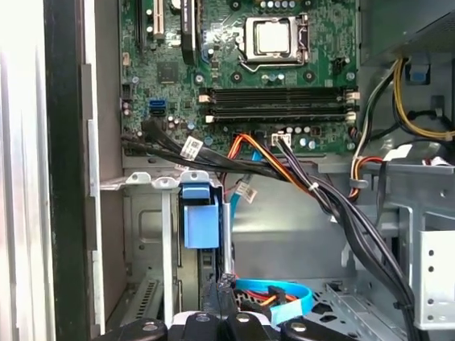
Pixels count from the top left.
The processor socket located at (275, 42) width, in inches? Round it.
Somewhere near 2 inches.
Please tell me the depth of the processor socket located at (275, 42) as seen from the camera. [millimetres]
Close to 324 millimetres.
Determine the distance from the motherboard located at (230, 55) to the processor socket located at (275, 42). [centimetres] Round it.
Somewhere around 5 centimetres.
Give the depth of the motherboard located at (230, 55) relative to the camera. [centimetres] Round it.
Looks like 33 centimetres.
